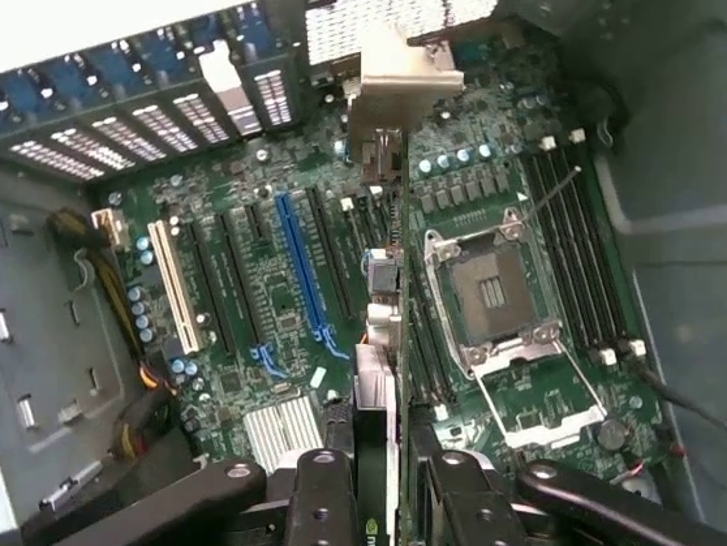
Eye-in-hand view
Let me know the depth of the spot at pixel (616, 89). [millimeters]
306 millimeters
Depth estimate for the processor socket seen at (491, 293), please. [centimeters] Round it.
34 centimeters
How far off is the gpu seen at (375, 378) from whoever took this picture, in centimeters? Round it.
14 centimeters
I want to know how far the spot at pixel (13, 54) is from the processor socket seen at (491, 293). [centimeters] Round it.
28 centimeters
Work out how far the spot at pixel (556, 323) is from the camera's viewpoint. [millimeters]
343 millimeters
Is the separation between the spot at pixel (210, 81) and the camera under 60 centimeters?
yes
